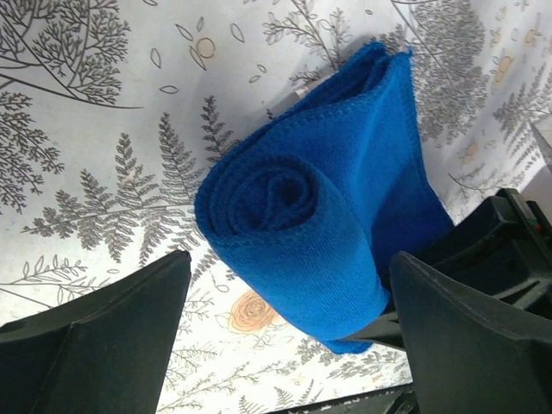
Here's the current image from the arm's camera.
Given the point at (536,348) and the point at (125,334), the farther one from the lens is the point at (125,334).
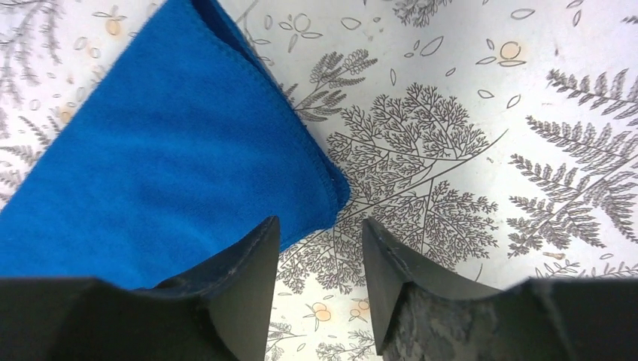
Given the point at (505,144) and the point at (129,146), the farther one from the lens is the point at (129,146).
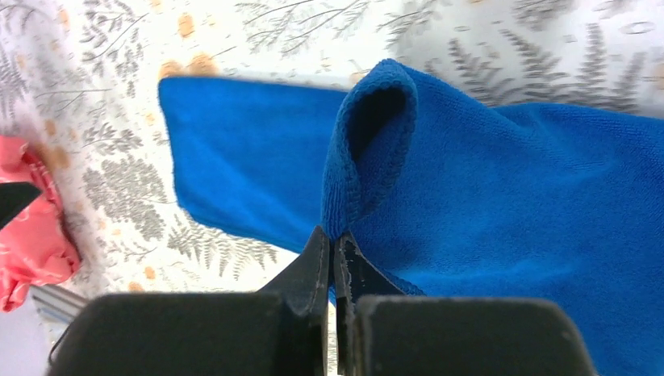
Given the point at (83,160) and the point at (305,70), the farther one from the lens is the point at (83,160).
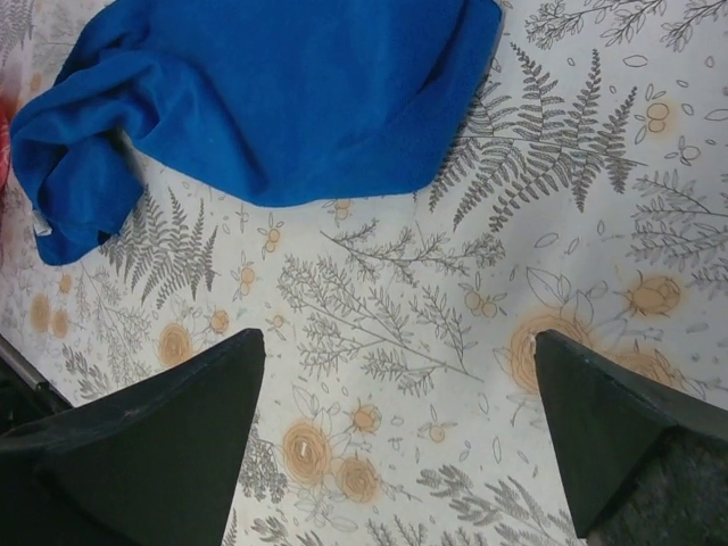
Given the point at (236,511) and the point at (92,55), the farther one from the lens is the point at (92,55).
